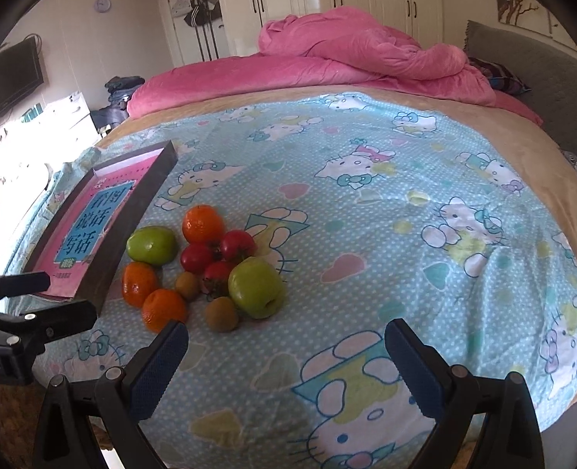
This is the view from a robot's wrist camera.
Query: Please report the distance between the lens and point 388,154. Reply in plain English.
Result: It's roughly 30.4 cm from the lens.
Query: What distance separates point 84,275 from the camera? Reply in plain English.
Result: It's about 16.7 cm away.
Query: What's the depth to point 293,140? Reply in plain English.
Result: Depth: 35.3 cm.
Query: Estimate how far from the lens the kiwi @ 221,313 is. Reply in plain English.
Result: Looks like 15.7 cm.
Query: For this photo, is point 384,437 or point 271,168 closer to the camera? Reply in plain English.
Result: Pretty sure it's point 384,437.
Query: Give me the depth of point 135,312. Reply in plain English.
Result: Maybe 18.0 cm.
